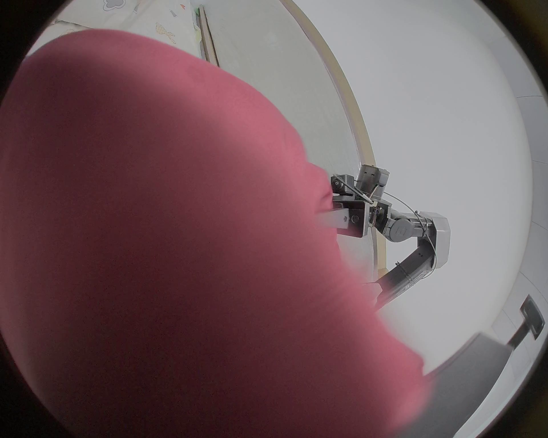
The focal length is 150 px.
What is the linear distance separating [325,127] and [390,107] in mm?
346

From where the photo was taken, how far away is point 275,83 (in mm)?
314

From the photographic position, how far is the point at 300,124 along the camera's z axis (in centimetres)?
33.5

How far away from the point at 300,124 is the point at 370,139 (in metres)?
0.28

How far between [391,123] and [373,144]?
0.390ft

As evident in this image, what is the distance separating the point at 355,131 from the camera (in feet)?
1.05

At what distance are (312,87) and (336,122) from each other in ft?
0.38

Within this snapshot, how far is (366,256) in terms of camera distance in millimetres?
407

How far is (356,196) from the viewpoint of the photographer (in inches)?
8.71

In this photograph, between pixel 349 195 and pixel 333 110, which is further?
pixel 333 110

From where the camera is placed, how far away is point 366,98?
0.38 m

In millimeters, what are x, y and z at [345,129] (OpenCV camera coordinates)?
(182, -232, 318)

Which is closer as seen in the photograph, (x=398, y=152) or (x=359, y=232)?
(x=359, y=232)

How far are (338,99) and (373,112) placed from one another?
21.0 centimetres

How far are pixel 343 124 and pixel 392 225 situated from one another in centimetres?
27.0

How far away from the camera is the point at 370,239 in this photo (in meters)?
0.40

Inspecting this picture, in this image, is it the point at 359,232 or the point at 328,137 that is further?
the point at 328,137

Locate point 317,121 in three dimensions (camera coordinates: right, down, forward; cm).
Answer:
(11.1, -24.9, 32.6)

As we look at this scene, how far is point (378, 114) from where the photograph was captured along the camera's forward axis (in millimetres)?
383

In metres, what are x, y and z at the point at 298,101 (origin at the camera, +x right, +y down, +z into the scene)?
(0.065, -0.309, 0.318)

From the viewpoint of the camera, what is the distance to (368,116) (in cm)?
39.2
